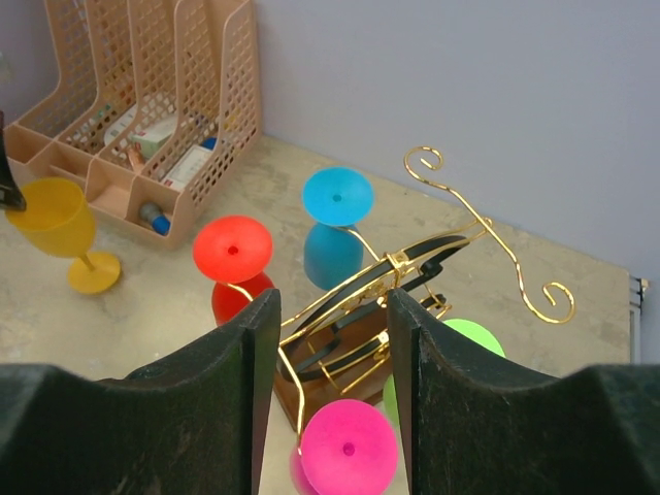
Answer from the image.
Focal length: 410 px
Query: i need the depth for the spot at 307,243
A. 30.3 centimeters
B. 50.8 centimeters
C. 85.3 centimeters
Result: B
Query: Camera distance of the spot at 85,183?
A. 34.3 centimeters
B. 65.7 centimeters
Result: B
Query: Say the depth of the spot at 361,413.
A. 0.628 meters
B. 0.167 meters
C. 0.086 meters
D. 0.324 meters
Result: D
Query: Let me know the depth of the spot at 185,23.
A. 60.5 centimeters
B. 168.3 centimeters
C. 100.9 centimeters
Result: A
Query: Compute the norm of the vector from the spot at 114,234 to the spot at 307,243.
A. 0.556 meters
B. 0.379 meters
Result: B
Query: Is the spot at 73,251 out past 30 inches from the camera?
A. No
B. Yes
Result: A
